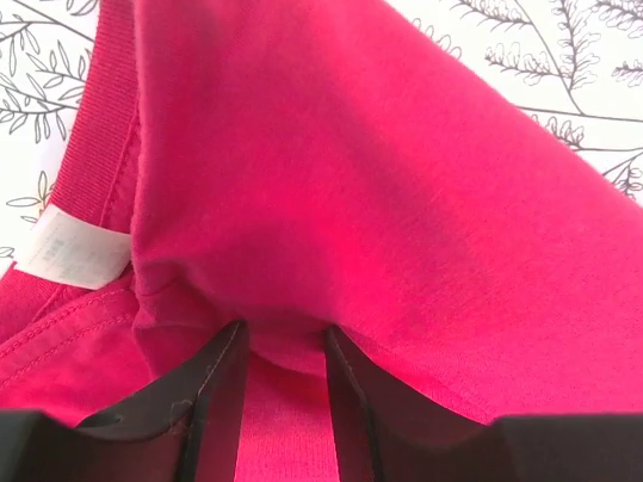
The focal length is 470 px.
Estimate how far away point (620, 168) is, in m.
0.12
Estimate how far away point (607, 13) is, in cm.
10.5
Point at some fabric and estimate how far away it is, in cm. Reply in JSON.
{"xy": [302, 184], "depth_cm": 12.6}
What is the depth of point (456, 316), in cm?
13.7
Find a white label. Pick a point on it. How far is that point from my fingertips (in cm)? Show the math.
Where the fingertips would meet: at (282, 335), depth ≈ 14.9 cm
White label: at (69, 251), depth ≈ 13.4 cm
Forward = object depth - fingertip depth = 13.4 - 14.9 = -1.5 cm
Right of the fingertips ≈ -6.1 cm
Down from the fingertips ≈ -2.6 cm
Total distance = √(forward² + right² + down²) = √((-1.5)² + (-6.1)² + (-2.6)²) = 6.8 cm
